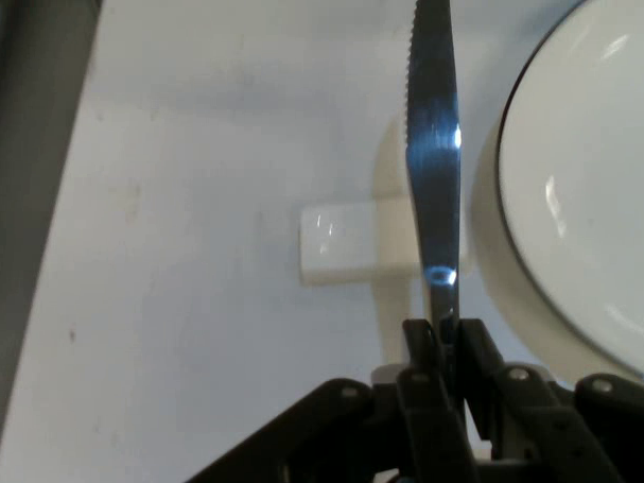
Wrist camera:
1. The serrated knife blade located at x=432, y=149 closer than 10 inches to the lens? Return JSON.
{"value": true}
2. From this vantage point, how far off is the white plate located at x=594, y=192 in inches? Return JSON.
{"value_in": 10.8}
3. need distance the white plate located at x=594, y=192 to the serrated knife blade located at x=432, y=149
[inches] Return JSON.
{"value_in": 5.4}
